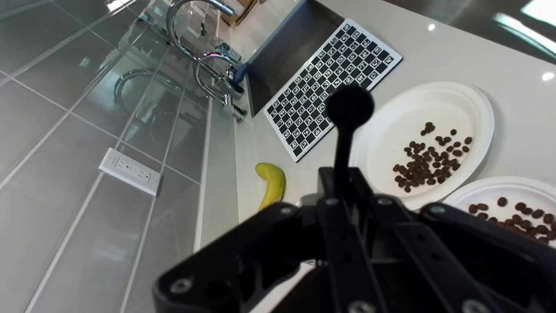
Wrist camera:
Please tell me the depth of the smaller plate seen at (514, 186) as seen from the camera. Somewhere near 33.7 centimeters.
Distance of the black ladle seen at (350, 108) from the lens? It's about 14.2 centimeters away.
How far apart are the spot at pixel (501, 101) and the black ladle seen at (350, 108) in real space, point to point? Close to 37.5 centimeters.
